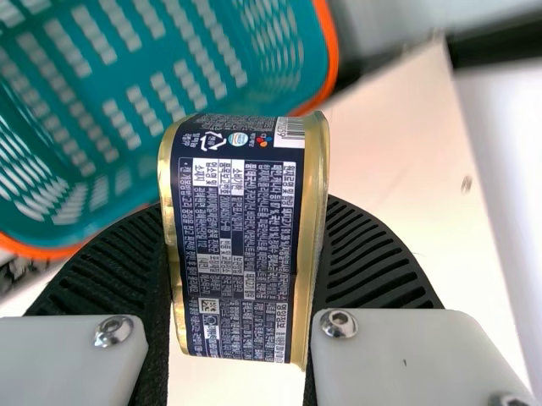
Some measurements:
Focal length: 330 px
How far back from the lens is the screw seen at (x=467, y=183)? around 400 mm
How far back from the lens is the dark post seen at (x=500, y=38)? around 295 mm
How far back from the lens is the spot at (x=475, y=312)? around 463 mm
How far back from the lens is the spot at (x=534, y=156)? around 379 mm
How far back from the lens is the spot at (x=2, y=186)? around 334 mm
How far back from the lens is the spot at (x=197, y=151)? around 92 mm
